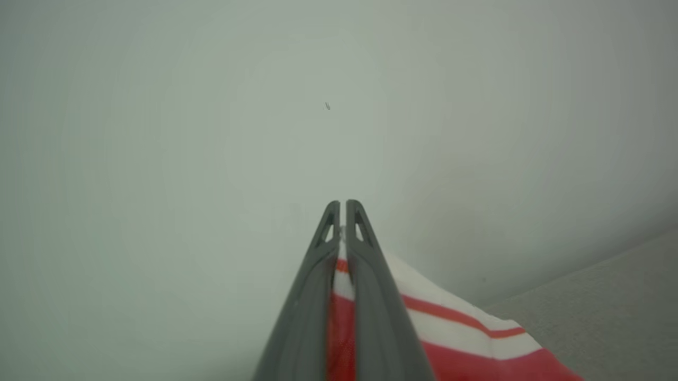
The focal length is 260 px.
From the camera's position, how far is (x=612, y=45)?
295mm

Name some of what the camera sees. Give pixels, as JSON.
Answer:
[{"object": "garment", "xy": [451, 322]}]

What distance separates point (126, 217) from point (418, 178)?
1.264ft

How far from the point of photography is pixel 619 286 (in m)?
0.231

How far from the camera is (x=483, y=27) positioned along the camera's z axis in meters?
0.278

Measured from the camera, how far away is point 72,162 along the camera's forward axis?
29.1 cm

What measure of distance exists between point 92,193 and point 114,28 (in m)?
0.195

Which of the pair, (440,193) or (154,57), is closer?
(154,57)

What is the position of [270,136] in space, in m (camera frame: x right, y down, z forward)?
(-0.081, -0.077, 0.302)

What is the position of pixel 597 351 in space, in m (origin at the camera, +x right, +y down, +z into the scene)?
(0.205, 0.119, 0.188)

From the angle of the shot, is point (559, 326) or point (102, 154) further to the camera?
point (102, 154)

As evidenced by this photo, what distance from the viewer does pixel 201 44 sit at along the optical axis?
26.1cm

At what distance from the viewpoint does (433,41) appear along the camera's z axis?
279 mm

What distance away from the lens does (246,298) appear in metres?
0.385

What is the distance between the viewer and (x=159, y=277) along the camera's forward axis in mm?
358

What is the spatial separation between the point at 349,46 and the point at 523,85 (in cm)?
22.0

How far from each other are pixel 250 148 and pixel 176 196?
0.115 meters
